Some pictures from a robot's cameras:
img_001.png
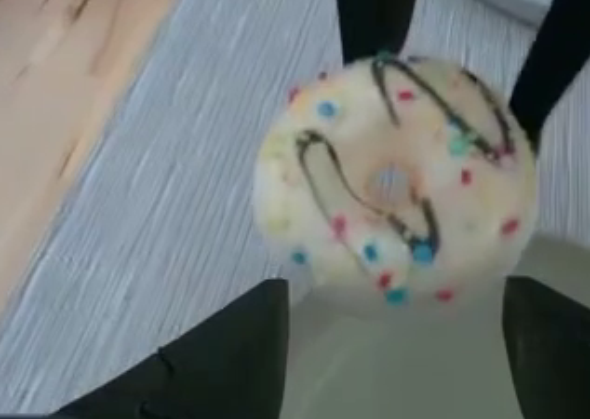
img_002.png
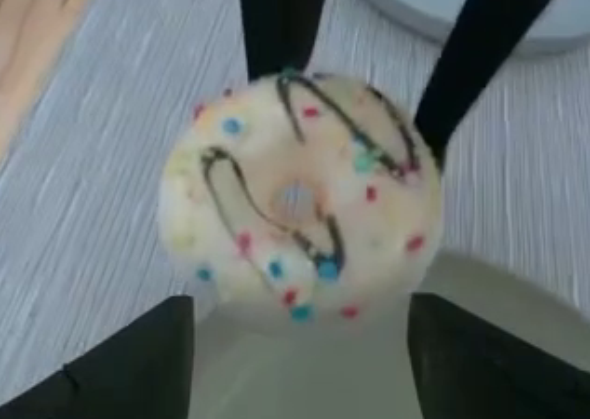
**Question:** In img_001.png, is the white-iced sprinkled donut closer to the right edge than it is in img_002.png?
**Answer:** yes

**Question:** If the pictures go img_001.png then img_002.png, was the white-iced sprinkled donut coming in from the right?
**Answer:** yes

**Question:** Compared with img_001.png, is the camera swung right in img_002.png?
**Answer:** yes

